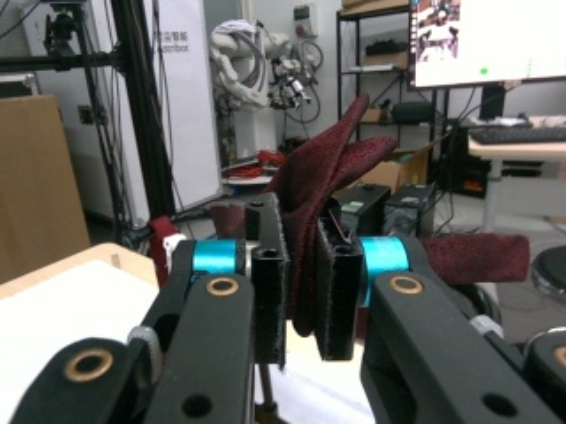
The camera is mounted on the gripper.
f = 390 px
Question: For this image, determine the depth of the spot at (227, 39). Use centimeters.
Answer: About 275.2cm.

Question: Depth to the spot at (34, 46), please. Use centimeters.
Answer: About 228.0cm.

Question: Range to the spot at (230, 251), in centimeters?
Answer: About 8.6cm.

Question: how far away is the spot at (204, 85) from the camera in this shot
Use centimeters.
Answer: About 243.1cm.

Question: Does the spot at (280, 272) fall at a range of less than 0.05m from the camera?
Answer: No.

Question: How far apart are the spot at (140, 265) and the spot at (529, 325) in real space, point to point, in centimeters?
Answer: About 135.4cm.

